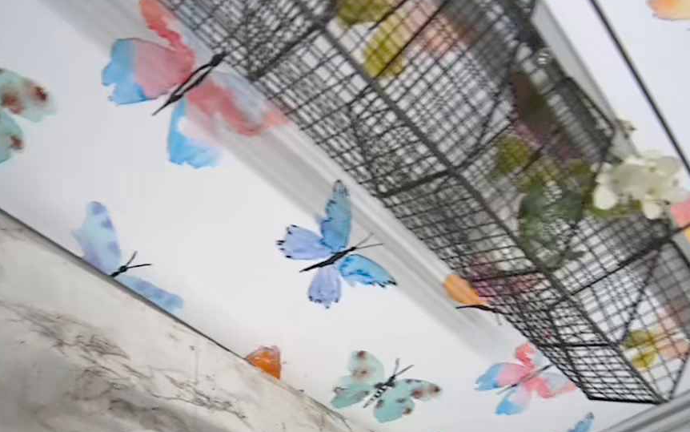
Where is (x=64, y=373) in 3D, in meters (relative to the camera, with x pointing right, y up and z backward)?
(-0.224, -0.116, -0.388)

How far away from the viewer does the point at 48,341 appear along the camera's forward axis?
396 mm

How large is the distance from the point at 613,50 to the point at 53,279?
49.5cm

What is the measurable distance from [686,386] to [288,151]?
660 mm

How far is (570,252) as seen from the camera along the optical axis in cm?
56.3

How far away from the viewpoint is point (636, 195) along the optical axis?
53.1 centimetres

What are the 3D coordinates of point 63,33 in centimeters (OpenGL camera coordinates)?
(-21.3, 12.7, -40.6)

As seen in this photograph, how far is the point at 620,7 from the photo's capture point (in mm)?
486

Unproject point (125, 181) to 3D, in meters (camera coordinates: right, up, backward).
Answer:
(-0.198, 0.029, -0.471)

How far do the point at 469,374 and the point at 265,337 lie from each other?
0.276 m

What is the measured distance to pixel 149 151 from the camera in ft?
1.523

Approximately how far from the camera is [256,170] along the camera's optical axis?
0.497m

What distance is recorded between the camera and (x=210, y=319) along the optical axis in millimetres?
565

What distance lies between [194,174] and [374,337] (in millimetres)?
280

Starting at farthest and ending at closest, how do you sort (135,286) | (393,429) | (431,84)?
1. (393,429)
2. (135,286)
3. (431,84)

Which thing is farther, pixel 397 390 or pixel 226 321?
pixel 397 390

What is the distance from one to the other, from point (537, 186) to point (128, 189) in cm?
36.9

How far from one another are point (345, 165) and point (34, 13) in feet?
0.889

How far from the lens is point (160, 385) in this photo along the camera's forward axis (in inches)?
18.16

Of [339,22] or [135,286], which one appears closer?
[339,22]

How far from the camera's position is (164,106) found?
1.478 feet

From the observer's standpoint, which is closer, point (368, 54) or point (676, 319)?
point (368, 54)

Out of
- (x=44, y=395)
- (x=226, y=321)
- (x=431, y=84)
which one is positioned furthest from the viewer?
(x=226, y=321)
